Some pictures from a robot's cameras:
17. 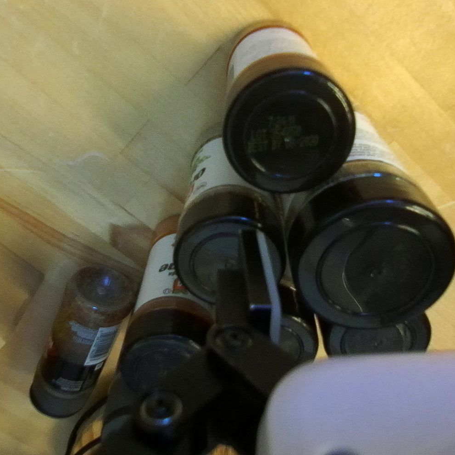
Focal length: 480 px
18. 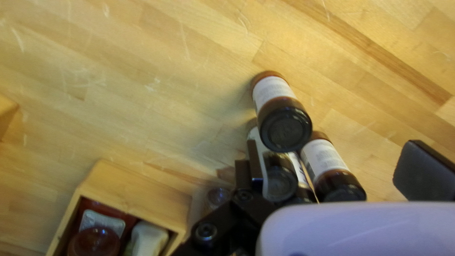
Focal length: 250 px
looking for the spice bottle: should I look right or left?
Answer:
right
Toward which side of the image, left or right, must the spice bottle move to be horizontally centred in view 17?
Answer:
right
